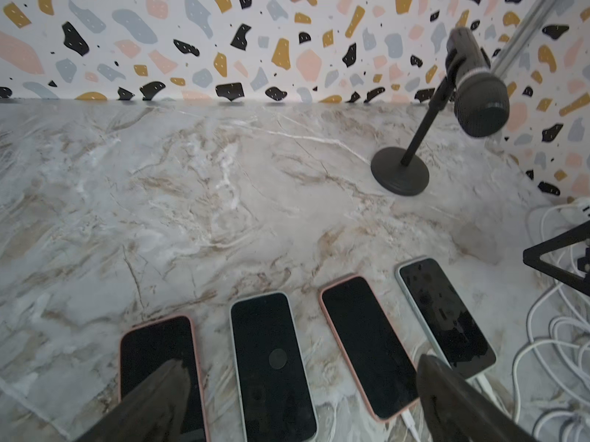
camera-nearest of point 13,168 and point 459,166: point 13,168
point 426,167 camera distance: 0.503 m
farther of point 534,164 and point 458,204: point 534,164
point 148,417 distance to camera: 0.071 m
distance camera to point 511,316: 0.348 m
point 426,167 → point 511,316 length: 0.283 m
